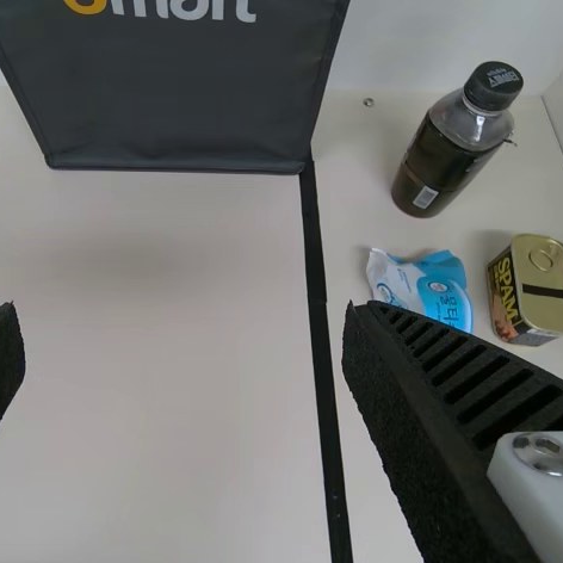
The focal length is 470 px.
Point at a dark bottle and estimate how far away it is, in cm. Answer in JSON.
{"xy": [466, 125], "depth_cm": 40.1}
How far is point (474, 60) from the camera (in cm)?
54.9
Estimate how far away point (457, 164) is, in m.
0.425
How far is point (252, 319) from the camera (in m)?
0.462
